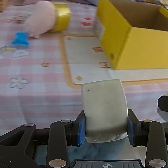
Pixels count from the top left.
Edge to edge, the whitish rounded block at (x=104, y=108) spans 36 mm.
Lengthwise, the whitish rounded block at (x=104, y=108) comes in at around 55 mm.
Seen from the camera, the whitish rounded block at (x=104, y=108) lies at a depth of 139 mm.
